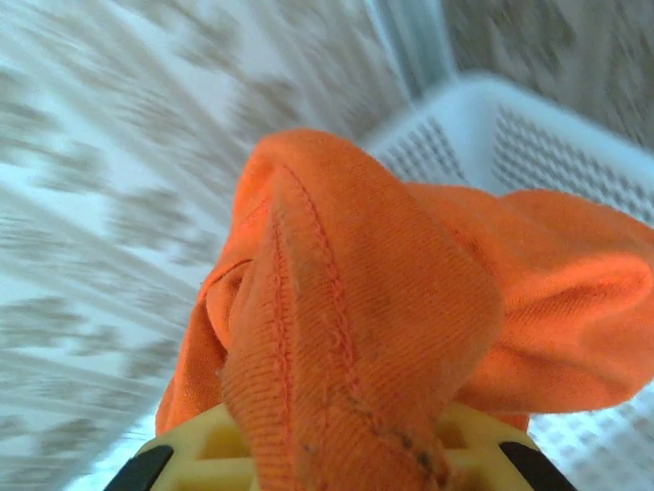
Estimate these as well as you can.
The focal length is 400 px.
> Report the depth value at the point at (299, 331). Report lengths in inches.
2.7 inches.
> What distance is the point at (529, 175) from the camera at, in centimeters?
The point at (529, 175) sits about 32.6 centimeters away.
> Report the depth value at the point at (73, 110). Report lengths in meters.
0.272 meters from the camera.
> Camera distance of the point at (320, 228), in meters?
The camera is 0.080 meters from the point at (320, 228).
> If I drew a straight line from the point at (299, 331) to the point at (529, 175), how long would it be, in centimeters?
About 31.7 centimeters.
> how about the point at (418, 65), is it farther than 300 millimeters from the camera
yes
